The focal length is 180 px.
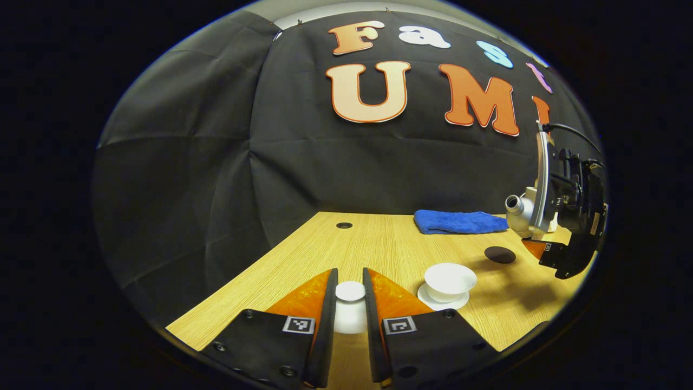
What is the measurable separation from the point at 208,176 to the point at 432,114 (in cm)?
78.0

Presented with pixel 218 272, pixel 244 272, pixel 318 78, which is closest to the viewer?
pixel 244 272

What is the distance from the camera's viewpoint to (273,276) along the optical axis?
10.93 inches

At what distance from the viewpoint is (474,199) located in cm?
56.4

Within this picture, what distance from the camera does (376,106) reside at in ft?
1.73

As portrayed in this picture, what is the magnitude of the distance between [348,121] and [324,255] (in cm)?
50.3

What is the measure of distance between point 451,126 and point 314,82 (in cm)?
55.2

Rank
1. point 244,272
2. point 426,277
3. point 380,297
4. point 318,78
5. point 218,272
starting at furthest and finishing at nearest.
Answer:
point 318,78, point 218,272, point 244,272, point 426,277, point 380,297

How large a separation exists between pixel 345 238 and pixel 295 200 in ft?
1.02

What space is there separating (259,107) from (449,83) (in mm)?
747

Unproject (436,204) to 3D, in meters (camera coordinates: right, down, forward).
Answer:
(0.350, 0.026, 0.616)

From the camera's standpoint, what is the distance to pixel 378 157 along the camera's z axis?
59.6 centimetres

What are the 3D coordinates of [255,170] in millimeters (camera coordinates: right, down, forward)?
(-363, -125, 609)

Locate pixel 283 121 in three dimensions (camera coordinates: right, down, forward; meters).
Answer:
(-0.249, -0.340, 0.578)

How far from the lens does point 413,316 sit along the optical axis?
0.06 m

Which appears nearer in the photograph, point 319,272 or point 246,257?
point 319,272

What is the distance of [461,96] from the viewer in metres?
0.42

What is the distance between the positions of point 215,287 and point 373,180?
0.73 metres

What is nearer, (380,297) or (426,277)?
(380,297)

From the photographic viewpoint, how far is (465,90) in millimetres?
396

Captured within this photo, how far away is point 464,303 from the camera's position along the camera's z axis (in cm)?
17.4

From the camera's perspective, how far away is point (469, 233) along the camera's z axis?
0.44 metres

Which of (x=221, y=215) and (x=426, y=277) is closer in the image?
(x=426, y=277)
